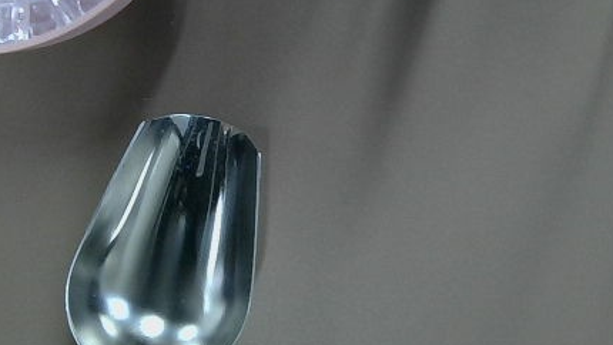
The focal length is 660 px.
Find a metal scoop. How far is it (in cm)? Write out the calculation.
Position in the image: (160, 275)
Edge pixels: (66, 304), (241, 325)
Apparent size = √((241 − 66)² + (325 − 304)²) = 176 px
Actual size ≈ 9.4 cm
Depth = focal length × actual size / apparent size = 660 × 9.4 / 176 = 35.2 cm
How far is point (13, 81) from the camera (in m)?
0.390
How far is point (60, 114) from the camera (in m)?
0.390
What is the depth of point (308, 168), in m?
0.386
